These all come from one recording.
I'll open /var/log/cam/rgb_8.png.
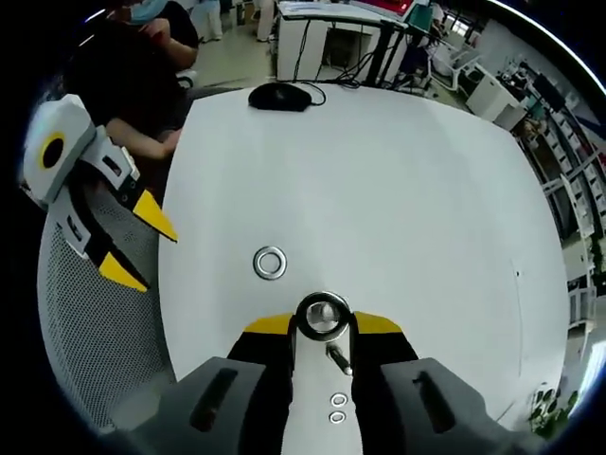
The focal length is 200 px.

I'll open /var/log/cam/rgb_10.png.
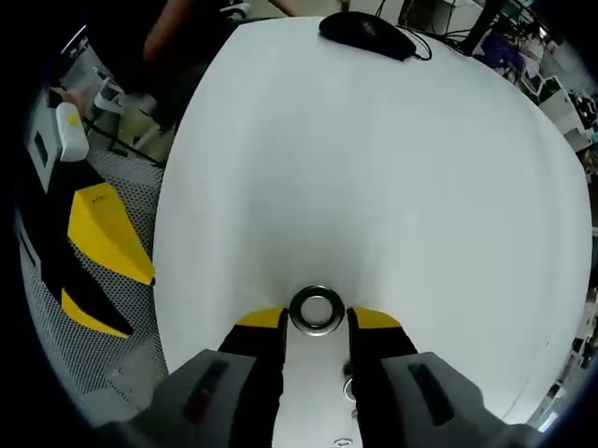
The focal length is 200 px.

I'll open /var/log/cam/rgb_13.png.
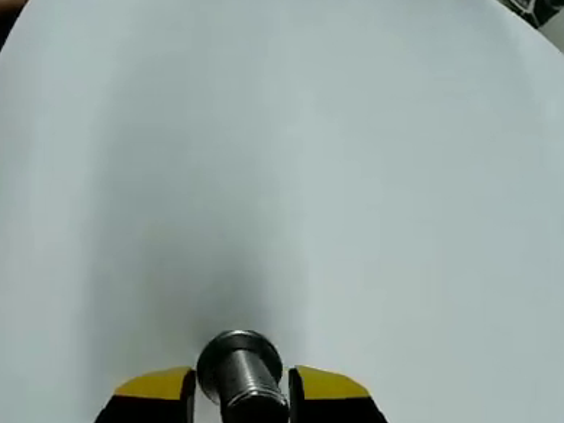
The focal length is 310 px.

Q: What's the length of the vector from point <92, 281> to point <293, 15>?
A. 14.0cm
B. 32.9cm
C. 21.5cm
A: C.
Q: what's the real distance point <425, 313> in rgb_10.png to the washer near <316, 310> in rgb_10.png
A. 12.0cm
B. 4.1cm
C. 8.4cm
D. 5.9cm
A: C.
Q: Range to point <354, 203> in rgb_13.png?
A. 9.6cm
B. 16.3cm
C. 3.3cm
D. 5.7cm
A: B.
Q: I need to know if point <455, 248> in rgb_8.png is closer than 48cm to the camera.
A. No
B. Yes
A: B.
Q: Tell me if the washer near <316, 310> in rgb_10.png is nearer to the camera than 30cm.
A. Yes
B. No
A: A.
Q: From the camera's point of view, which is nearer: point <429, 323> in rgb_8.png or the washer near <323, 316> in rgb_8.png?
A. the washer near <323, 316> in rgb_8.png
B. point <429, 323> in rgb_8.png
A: A.
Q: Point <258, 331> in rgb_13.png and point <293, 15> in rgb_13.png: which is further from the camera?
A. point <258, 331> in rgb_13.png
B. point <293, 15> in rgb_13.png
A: B.
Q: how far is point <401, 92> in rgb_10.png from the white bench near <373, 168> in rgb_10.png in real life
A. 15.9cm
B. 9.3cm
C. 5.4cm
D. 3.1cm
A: B.
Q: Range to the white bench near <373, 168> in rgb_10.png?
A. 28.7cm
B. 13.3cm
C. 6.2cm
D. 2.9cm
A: B.
